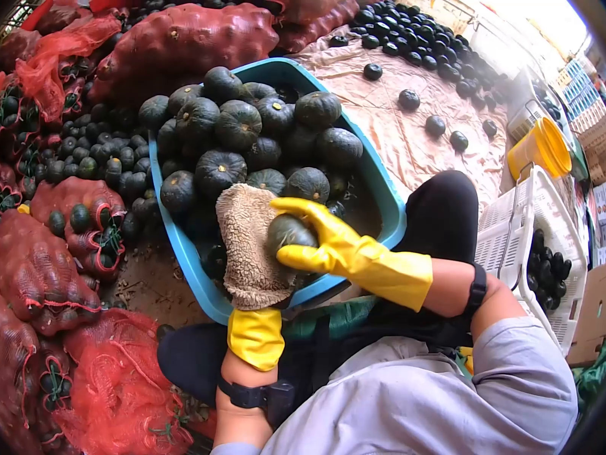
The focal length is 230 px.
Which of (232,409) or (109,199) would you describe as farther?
(109,199)

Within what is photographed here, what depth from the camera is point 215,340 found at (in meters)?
0.315

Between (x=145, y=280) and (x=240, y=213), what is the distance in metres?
0.624

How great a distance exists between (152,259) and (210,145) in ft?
1.614

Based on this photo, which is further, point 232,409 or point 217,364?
point 217,364

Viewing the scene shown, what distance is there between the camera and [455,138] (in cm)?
79.9

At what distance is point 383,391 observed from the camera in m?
0.181

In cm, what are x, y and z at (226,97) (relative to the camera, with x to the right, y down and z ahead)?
(-17.8, -30.9, 46.9)

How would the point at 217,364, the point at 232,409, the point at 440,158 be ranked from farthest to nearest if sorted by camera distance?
1. the point at 440,158
2. the point at 217,364
3. the point at 232,409

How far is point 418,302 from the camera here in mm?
285

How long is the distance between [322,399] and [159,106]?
645 millimetres

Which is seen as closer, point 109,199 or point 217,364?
point 217,364

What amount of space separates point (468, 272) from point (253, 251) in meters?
0.306

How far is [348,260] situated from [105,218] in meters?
0.766

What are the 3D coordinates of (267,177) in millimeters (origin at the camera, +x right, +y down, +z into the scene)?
(-70, -99, 455)

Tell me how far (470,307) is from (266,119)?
1.587 feet

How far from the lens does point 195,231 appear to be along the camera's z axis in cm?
48.1

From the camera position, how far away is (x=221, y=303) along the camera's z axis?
0.408m

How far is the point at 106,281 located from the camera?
0.607 m

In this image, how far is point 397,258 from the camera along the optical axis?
29.1cm

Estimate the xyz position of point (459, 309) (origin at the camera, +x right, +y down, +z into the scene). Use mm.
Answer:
(220, 114, 257)

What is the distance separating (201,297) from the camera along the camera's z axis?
1.280ft

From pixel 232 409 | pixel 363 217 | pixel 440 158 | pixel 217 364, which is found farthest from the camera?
pixel 440 158
